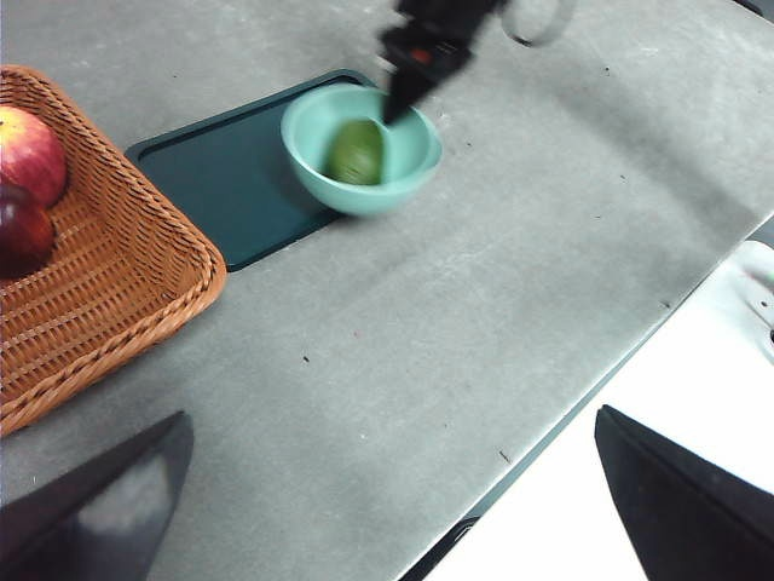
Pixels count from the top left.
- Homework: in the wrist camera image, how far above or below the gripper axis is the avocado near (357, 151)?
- up 17mm
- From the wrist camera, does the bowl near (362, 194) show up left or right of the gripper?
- left
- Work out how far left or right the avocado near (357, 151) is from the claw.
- left 35mm
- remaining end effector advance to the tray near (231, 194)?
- roughly 381mm
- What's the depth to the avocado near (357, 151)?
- roughly 477mm
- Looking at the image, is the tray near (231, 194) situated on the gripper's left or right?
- left
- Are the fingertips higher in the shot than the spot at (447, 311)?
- no
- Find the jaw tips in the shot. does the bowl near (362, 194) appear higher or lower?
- higher
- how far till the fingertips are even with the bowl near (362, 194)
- roughly 345mm
